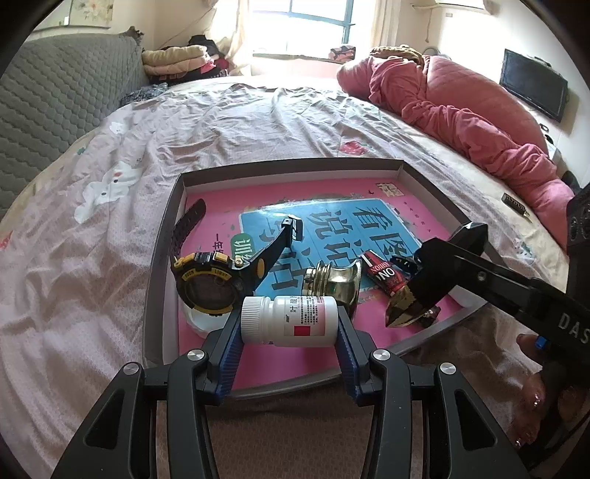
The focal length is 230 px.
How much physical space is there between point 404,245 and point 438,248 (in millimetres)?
108

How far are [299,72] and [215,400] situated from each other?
3010 millimetres

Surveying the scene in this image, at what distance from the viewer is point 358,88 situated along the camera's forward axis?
0.780 metres

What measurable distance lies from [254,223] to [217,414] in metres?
0.165

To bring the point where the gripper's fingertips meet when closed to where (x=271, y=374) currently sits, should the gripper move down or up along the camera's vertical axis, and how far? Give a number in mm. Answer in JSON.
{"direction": "down", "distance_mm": 39}

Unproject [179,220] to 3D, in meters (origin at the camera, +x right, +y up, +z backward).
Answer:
(-0.098, 0.028, -0.183)

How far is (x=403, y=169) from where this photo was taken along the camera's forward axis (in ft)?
0.945

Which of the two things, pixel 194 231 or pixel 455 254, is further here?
pixel 194 231

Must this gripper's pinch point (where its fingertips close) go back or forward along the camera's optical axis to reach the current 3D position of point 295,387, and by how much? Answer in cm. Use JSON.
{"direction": "back", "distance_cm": 3.9}

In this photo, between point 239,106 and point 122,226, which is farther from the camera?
point 239,106

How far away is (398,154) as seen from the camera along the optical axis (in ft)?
1.277

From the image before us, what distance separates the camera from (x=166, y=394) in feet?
0.204

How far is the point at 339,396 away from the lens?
0.395 feet

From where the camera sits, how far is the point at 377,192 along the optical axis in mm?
270

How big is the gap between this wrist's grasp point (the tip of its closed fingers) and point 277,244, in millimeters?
49

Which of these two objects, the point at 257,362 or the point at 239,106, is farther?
the point at 239,106

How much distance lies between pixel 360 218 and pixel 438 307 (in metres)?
0.121

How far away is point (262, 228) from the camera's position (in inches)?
8.21

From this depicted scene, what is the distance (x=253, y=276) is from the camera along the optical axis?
134 mm

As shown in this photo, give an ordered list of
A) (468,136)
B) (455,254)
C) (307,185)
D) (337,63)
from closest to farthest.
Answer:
(455,254) < (307,185) < (468,136) < (337,63)

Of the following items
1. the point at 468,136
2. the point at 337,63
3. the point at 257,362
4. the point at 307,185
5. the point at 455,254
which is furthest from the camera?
the point at 337,63

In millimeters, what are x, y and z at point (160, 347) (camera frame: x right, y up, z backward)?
(-78, -56, -111)

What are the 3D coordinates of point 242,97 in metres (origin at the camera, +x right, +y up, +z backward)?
(-0.154, 0.491, -0.587)

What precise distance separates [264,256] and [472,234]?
5.10 inches

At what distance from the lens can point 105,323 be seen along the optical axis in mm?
133

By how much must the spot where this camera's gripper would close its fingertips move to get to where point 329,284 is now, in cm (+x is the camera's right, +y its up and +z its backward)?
(2.3, 1.6, -0.3)

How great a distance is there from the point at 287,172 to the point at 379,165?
133 millimetres
